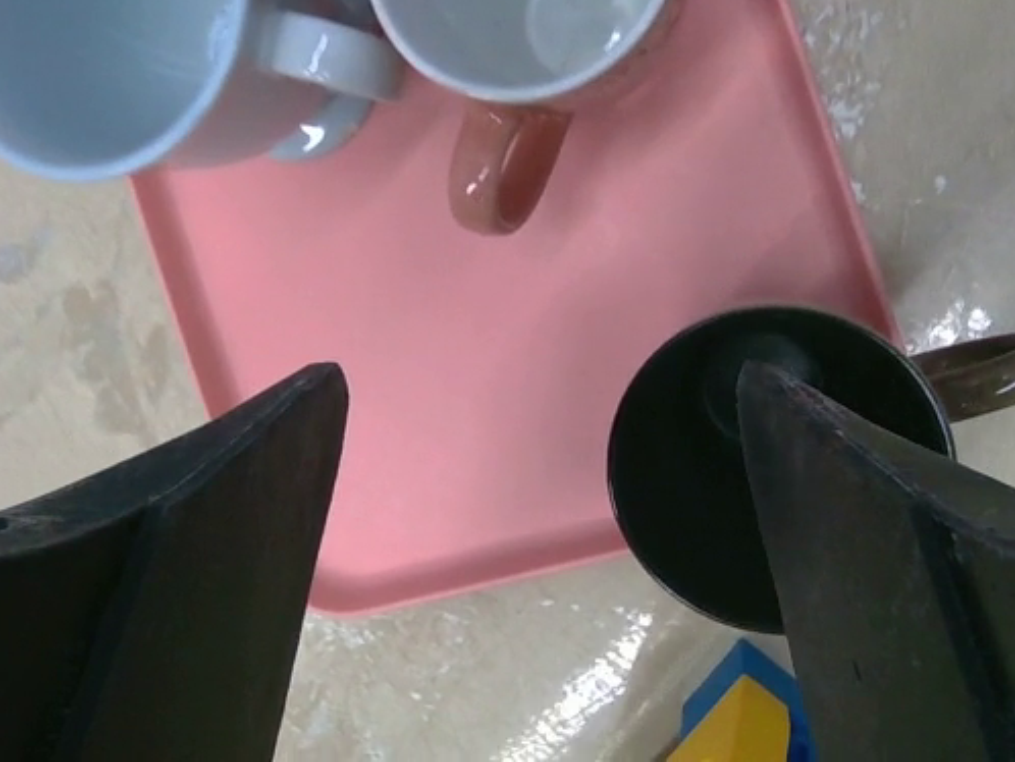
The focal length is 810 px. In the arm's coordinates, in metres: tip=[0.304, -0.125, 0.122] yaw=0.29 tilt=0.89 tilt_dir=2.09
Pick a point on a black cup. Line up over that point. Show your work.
Black cup: at (677, 477)
Spot straight below the gripper: (631, 336)
Gap right in the image ≈ 0.021 m
Gap up in the image ≈ -0.029 m
Image right, in the arm's axes = (cos(yaw), sin(yaw)) = (cos(0.29), sin(0.29)) = (0.958, 0.286)
Image up, in the arm's axes = (-sin(yaw), cos(yaw)) = (-0.286, 0.958)
Move = gap right * image right + gap up * image up = 0.021 * (0.958, 0.286) + (-0.029) * (-0.286, 0.958) = (0.028, -0.022) m
New position = tip + move = (0.304, -0.125) + (0.028, -0.022) = (0.332, -0.147) m
Length of the move = sqrt(0.028^2 + (-0.022)^2) = 0.036 m
Lined up to begin with (within 0.02 m)? 0.036 >= 0.02, so no
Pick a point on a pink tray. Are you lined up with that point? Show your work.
Pink tray: at (700, 196)
Spot straight below the gripper: (631, 336)
Gap right in the image ≈ 0.021 m
Gap up in the image ≈ 0.043 m
Image right, in the arm's axes = (cos(yaw), sin(yaw)) = (cos(0.29), sin(0.29)) = (0.958, 0.286)
Image up, in the arm's axes = (-sin(yaw), cos(yaw)) = (-0.286, 0.958)
Move = gap right * image right + gap up * image up = 0.021 * (0.958, 0.286) + 0.043 * (-0.286, 0.958) = (0.008, 0.047) m
New position = tip + move = (0.304, -0.125) + (0.008, 0.047) = (0.312, -0.078) m
Length of the move = sqrt(0.008^2 + 0.047^2) = 0.048 m
Lined up (within 0.02 m)? 0.048 >= 0.02, so no
